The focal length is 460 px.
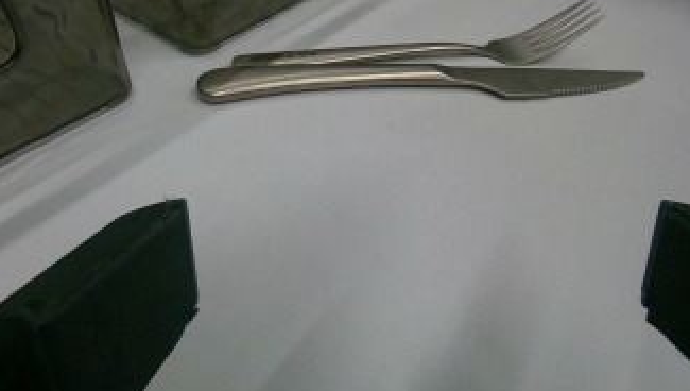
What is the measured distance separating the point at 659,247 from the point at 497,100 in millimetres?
153

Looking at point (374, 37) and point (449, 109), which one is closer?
point (449, 109)

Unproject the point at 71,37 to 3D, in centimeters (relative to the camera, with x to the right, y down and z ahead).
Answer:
(-9.2, -5.4, 16.1)

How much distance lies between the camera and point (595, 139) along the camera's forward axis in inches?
8.08

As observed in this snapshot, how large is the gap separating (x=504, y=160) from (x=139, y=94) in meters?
0.15

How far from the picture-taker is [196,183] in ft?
0.55

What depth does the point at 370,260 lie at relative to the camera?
6.03 inches

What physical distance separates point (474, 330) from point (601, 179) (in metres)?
0.10

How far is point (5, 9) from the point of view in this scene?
141mm

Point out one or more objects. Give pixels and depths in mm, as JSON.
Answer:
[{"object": "steel knife", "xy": [406, 81], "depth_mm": 213}]

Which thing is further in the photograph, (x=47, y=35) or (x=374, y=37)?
(x=374, y=37)

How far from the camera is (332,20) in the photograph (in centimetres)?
24.8

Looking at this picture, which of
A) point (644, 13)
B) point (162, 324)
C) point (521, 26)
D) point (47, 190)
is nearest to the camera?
point (162, 324)

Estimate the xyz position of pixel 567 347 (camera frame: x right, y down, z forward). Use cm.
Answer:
(6.9, 4.7, 13.9)

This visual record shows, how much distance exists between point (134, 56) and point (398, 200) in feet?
0.45

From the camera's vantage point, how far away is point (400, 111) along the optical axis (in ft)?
0.67

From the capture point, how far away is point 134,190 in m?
0.16

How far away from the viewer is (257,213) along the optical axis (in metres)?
0.16
